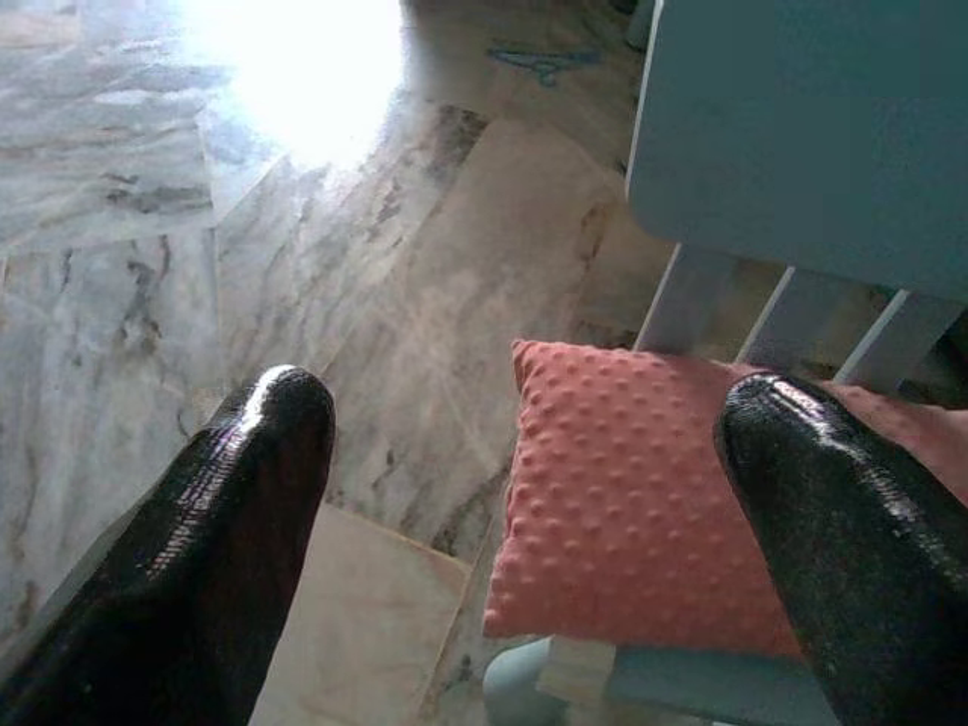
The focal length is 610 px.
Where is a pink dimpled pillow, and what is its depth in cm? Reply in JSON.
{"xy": [629, 548], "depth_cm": 43.7}
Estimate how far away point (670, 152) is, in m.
0.426
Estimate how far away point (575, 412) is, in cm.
49.5
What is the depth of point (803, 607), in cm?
7.7
